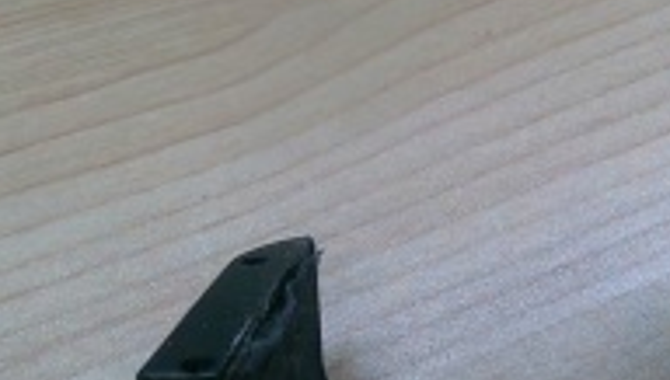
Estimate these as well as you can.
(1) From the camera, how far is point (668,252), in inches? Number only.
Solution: 4.4
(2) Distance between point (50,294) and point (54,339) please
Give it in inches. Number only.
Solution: 0.3
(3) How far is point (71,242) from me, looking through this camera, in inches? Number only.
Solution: 5.1
